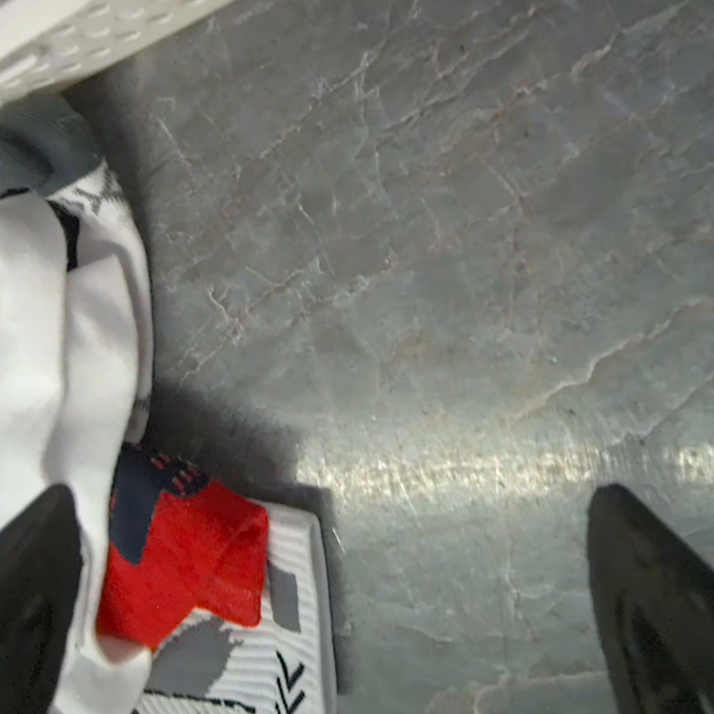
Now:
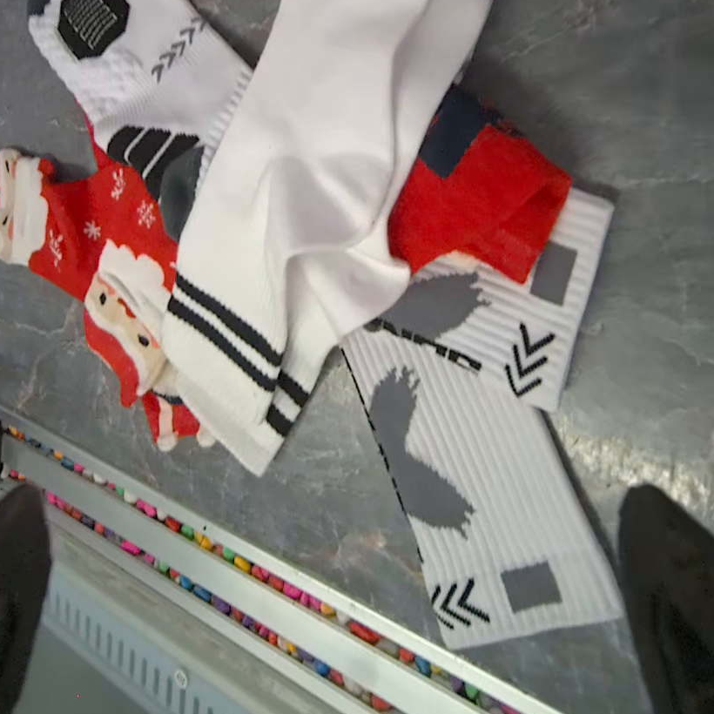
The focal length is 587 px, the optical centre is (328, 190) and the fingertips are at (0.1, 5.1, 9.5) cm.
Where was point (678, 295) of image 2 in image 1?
[400, 581]
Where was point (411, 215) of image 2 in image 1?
[123, 603]
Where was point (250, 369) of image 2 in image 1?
out of view
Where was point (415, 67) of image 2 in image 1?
[74, 454]
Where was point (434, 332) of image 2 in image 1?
[202, 687]
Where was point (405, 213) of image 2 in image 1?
[117, 603]
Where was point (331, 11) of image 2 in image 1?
out of view
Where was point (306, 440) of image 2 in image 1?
out of view
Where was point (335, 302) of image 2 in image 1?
out of view
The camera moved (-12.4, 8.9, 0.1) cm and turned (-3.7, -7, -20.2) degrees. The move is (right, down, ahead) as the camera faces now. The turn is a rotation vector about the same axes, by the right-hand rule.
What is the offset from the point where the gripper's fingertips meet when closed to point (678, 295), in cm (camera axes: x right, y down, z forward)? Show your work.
Same point in image 1: (400, 581)
Lens distortion: small
With the camera's turn undone = (400, 581) rotated by (3.7, 7, 20.2) degrees = (338, 545)
Disparity in x = 338 - 678 = -340 px
Pixels from centre = 338 - 328 = 10 px
Depth = (focal length * move right - pixels from centre * move ahead) / disparity = (587 * (-12.4) - 10 * 0.1) / (-340) = (-7278.8 - 1) / (-340) = -7279.8 / (-340) = 21.4 cm
Right of the camera ~ 12.8 cm
Down from the camera ~ 3.6 cm
From the fingertips = (right, down, depth) - fingertips = (12.8, 3.6, 21.4) - (0.1, 5.1, 9.5) = (12.7, -1.5, 11.9) cm
Between the fingers? no
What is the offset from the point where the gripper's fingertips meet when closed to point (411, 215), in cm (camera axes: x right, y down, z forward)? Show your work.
Same point in image 1: (123, 603)
Lens distortion: small
With the camera's turn undone = (123, 603) rotated by (3.7, 7, 20.2) degrees = (94, 457)
Disparity in x = 94 - 411 = -317 px
Pixels from centre = 94 - 328 = -234 px
Depth = (focal length * move right - pixels from centre * move ahead) / disparity = (587 * (-12.4) - (-234) * 0.1) / (-317) = (-7278.8 - (-23.4)) / (-317) = -7255.4 / (-317) = 22.9 cm
Right of the camera = (x - centre x) * depth / focal length = (411 - 328) * 22.9 / 587 = 3.2 cm
Down from the camera = (y - centre y) * depth / focal length = (215 - 190) * 22.9 / 587 = 1.0 cm
From the fingertips = (right, down, depth) - fingertips = (3.2, 1.0, 22.9) - (0.1, 5.1, 9.5) = (3.1, -4.1, 13.4) cm
Between the fingers? no
